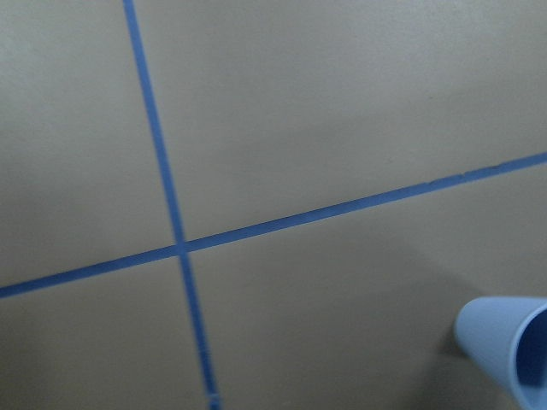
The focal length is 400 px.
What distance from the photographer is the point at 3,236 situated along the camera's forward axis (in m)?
0.364

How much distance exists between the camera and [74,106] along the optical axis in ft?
1.236

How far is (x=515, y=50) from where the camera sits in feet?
1.258

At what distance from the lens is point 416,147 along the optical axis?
374 mm

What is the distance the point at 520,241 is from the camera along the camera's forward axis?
36.6cm

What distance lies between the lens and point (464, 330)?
33.5cm

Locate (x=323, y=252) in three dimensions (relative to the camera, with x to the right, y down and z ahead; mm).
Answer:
(45, 41, 364)

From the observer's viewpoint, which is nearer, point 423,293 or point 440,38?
point 423,293

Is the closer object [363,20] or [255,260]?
[255,260]

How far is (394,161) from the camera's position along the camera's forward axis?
37.2 centimetres

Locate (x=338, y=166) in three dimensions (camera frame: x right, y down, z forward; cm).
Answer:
(6.0, -3.8, 37.2)

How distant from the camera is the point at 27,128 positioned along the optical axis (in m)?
0.374

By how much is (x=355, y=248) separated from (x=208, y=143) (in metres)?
0.169

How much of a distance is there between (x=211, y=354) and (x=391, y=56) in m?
0.324

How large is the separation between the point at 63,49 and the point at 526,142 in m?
0.451

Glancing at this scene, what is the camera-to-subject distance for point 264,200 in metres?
0.368

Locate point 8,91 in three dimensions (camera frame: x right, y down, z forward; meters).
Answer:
(-0.254, -0.111, 0.378)

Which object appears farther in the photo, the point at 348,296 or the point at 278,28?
the point at 278,28

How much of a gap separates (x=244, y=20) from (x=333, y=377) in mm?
344

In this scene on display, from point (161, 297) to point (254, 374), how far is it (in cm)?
10.8

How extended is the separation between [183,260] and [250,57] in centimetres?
20.2
